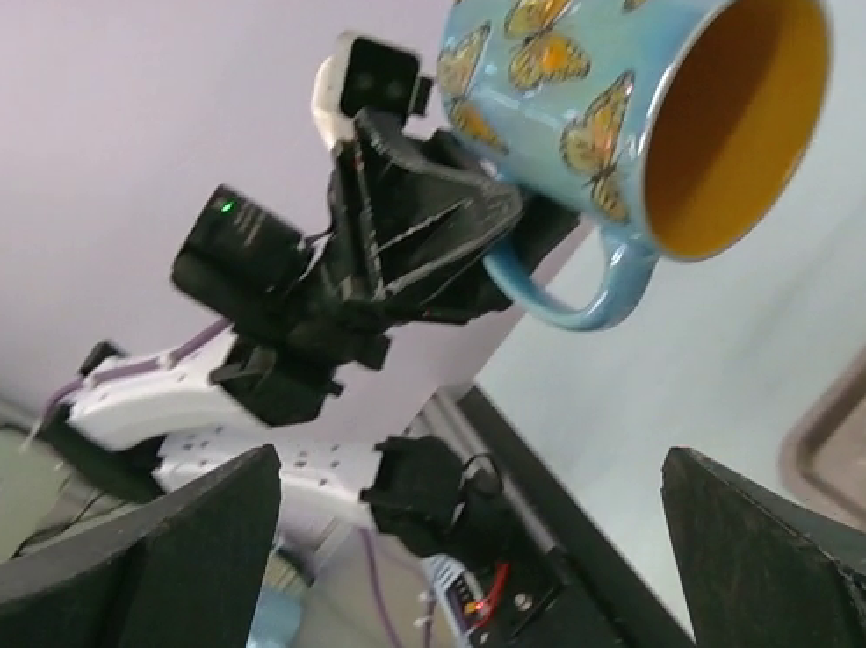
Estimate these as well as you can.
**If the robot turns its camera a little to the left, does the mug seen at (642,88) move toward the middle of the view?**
no

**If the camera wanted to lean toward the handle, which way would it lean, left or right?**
right

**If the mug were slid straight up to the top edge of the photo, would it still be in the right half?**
yes

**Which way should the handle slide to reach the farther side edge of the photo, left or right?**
left

